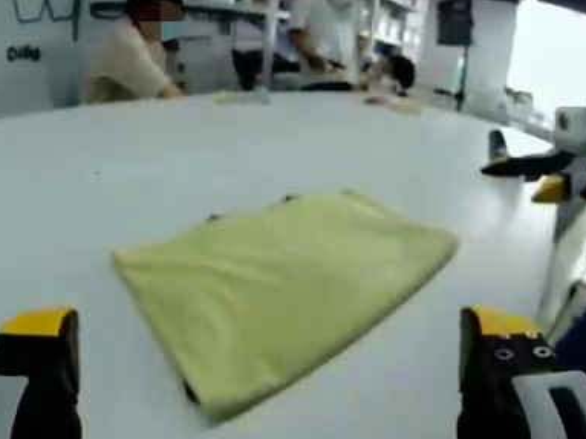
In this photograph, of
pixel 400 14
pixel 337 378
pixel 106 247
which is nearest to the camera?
pixel 337 378

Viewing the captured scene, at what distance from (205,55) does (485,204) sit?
76.37 inches

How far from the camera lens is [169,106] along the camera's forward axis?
955 millimetres

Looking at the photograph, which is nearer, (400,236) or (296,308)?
(296,308)

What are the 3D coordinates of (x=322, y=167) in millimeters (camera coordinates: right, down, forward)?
(57, -100, 626)

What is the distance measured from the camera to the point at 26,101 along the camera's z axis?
1.803m

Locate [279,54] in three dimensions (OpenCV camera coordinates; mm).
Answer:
(-122, -1638, 2953)

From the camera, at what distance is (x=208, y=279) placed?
0.303 meters

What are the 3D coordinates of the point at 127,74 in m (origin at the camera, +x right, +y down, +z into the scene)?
(-0.629, -0.539, 1.034)

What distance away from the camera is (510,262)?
15.40 inches

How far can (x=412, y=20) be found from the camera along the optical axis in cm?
399.2

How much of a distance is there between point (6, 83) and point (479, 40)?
21.365ft

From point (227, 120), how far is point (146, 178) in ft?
1.415

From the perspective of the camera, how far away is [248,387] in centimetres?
21.3

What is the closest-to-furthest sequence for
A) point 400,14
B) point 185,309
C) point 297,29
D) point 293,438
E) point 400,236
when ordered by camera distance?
1. point 293,438
2. point 185,309
3. point 400,236
4. point 297,29
5. point 400,14

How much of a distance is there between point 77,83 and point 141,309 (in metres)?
1.498

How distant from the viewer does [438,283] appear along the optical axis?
1.135 feet

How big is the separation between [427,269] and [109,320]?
0.341m

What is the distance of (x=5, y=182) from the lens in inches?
15.26

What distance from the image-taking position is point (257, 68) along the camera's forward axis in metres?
2.708

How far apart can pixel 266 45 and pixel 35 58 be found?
197.9 centimetres

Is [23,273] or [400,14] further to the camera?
[400,14]

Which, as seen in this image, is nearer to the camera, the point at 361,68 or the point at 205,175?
the point at 205,175
